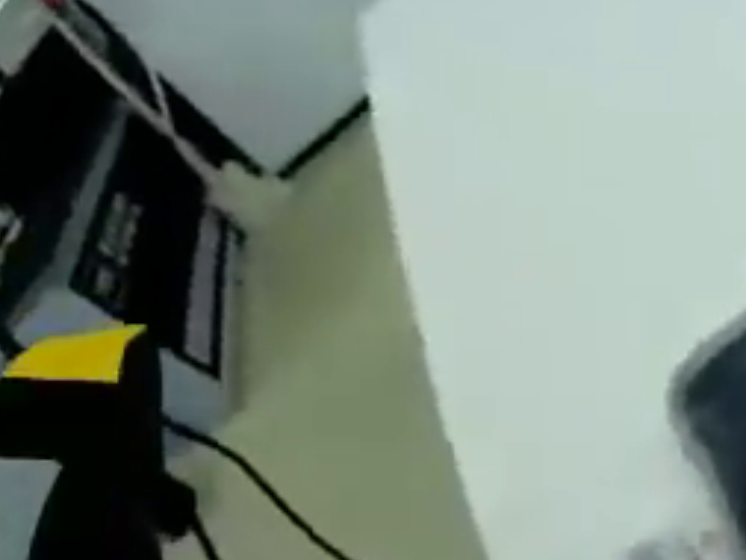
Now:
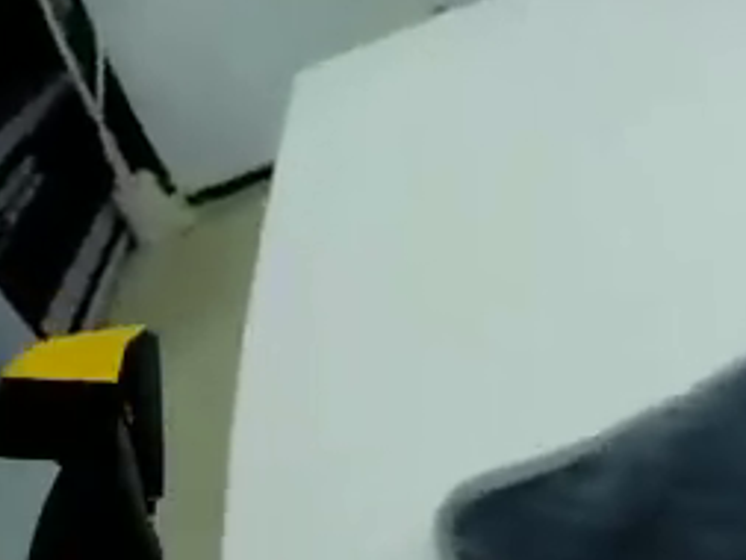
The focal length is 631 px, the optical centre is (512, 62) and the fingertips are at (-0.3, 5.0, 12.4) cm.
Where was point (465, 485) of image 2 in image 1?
[683, 364]
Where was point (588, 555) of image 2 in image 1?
out of view
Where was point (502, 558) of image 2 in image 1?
[733, 423]
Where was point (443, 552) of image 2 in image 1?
[682, 433]
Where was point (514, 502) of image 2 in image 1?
[729, 367]
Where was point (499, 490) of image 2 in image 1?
[714, 359]
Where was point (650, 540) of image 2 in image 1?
out of view
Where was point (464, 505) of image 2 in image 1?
[688, 382]
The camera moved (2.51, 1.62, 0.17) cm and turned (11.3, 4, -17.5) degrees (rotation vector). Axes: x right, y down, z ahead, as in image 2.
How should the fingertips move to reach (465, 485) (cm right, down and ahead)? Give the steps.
Same point in image 1: (683, 364)
Lens distortion: too large to triangulate
Depth ≈ 21.3 cm
Right of the camera ≈ -1.9 cm
Down from the camera ≈ 17.1 cm
Offset = (right, down, depth) - fingertips = (-1.9, 17.1, 21.3) - (-0.3, 5.0, 12.4) = (-1.6, 12.1, 8.9) cm
If I closed now, would that point be between the fingertips? no
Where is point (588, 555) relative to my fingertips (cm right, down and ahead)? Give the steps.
Same point in image 1: out of view, so can't triangulate
Depth ≈ 17.1 cm
Right of the camera ≈ 2.7 cm
Down from the camera ≈ 17.5 cm
Offset = (right, down, depth) - fingertips = (2.7, 17.5, 17.1) - (-0.3, 5.0, 12.4) = (3.0, 12.5, 4.7) cm
If I closed now, would that point be between the fingertips? no
